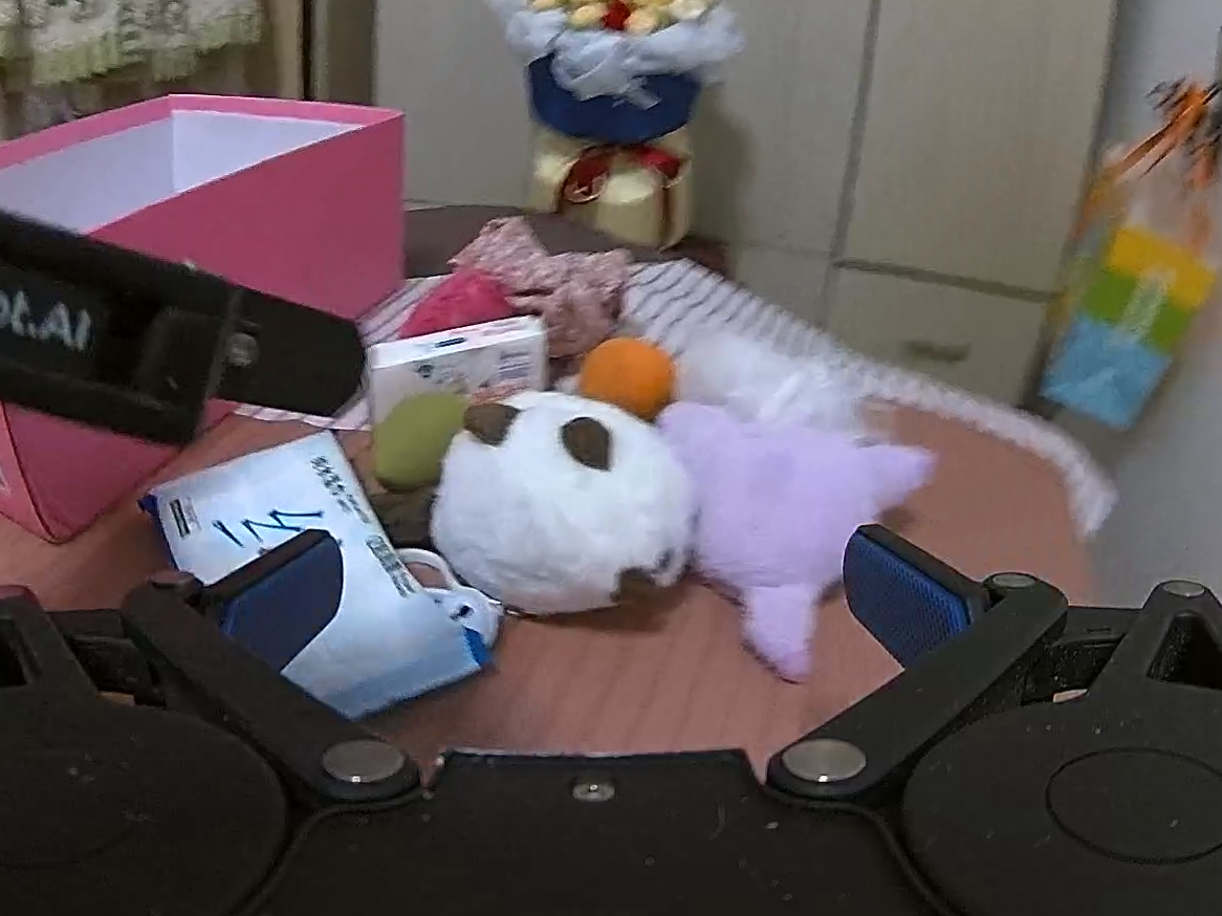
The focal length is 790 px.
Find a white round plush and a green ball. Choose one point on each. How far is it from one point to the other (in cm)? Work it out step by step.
White round plush: at (566, 505), depth ≈ 22.2 cm
Green ball: at (414, 437), depth ≈ 28.2 cm
Difference in the image plane ≈ 5.9 cm
Depth difference = 28.2 − 22.2 = 6.0 cm
Straight-line distance = √(difference in the image plane² + depth difference²) = √(5.9² + 6.0²) = 8.4 cm
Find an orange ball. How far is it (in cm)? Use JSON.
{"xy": [629, 376], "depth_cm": 34.5}
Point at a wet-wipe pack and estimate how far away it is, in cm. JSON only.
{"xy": [392, 627], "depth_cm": 21.1}
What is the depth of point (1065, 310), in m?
0.717
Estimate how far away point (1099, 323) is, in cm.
61.4
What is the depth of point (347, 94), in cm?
129.4
